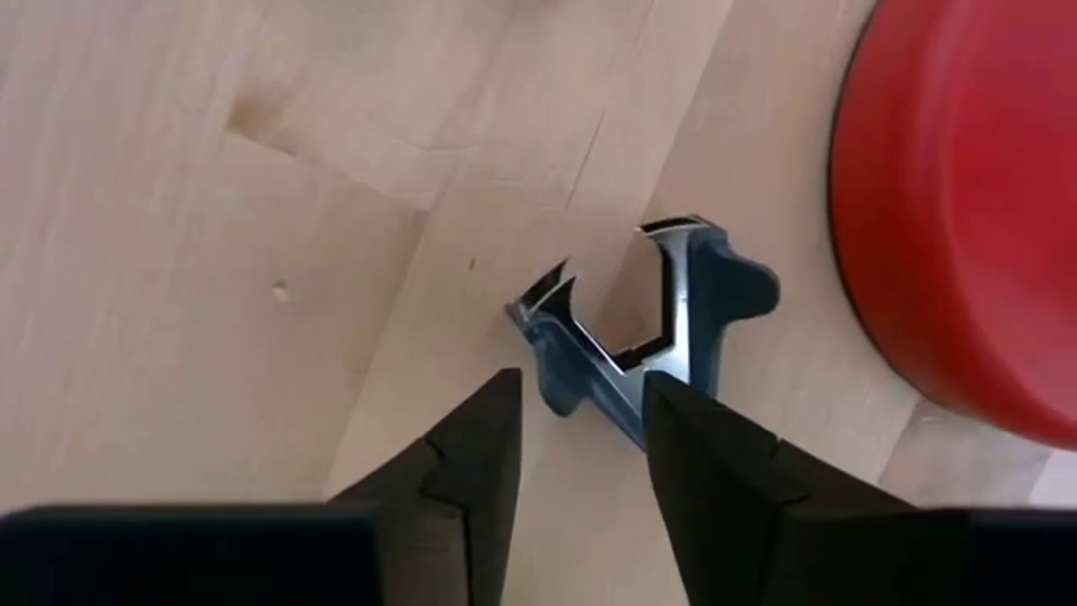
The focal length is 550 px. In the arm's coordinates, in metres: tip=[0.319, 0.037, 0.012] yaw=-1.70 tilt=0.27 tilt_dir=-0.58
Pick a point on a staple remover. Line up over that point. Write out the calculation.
Staple remover: at (702, 307)
Spot straight below the gripper: (580, 381)
Offset right in the image ≈ 0.028 m
Offset up in the image ≈ 0.015 m
Image right, in the arm's axes = (cos(yaw), sin(yaw)) = (cos(-1.70), sin(-1.70)) = (-0.129, -0.992)
Image up, in the arm's axes = (-sin(yaw), cos(yaw)) = (0.992, -0.129)
Move = offset right × image right + offset up × image up = 0.028 × (-0.129, -0.992) + 0.015 × (0.992, -0.129) = (0.011, -0.030) m
New position = tip + move = (0.319, 0.037) + (0.011, -0.030) = (0.330, 0.007) m
Length of the move = √(0.011² + (-0.030)²) = 0.032 m
Lined up already (within 0.02 m)? 0.032 ≥ 0.02, so no
